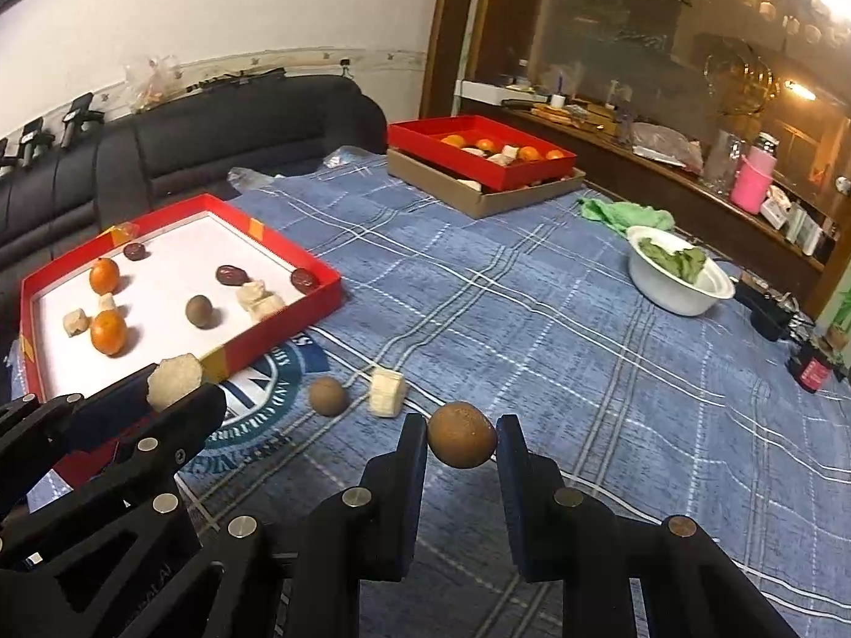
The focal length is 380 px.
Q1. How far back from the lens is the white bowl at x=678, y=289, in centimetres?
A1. 35.1 cm

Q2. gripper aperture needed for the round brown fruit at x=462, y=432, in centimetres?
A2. 2.2 cm

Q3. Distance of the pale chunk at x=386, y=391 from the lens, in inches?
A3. 8.6 in

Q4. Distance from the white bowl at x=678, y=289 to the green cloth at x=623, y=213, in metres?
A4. 0.247 m

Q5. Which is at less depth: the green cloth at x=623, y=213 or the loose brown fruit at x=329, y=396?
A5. The loose brown fruit

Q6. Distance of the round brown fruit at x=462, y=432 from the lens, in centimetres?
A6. 10.8 cm

